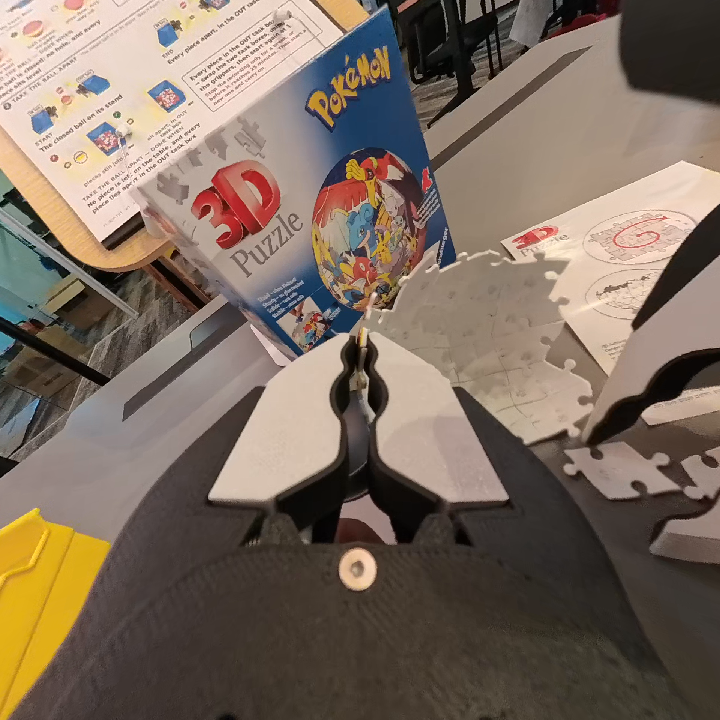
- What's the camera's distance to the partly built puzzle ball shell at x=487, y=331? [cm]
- About 18.9cm.
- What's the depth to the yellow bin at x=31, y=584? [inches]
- Maybe 6.4in.
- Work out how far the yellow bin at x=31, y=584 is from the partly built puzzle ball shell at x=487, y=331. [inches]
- ~11.5in
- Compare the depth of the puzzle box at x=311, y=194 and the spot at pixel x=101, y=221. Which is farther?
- That would be the spot at pixel x=101, y=221.
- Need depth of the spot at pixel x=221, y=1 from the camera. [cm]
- Estimated at 27.5cm.
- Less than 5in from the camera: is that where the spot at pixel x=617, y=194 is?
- no
